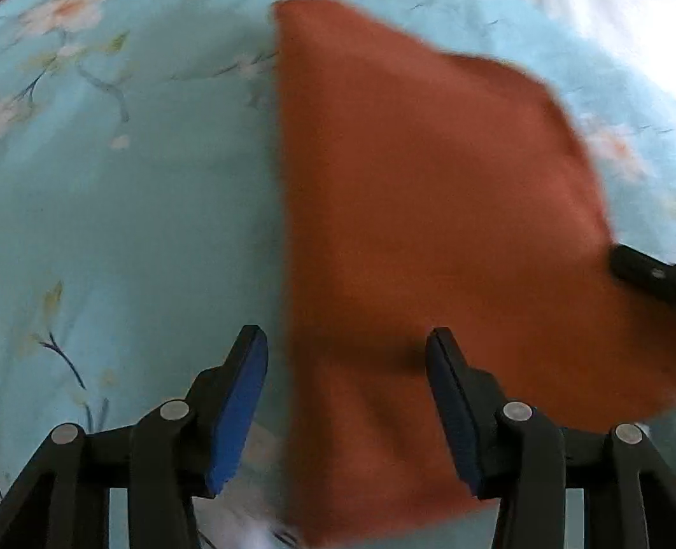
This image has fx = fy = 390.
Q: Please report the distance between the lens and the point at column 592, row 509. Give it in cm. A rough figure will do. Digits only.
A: 6
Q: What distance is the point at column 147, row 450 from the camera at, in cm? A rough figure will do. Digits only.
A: 6
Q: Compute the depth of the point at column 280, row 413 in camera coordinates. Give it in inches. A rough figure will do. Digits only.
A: 5
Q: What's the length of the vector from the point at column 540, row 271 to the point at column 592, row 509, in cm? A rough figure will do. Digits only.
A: 13
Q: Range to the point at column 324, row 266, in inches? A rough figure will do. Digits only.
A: 5
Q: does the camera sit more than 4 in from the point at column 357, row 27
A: yes
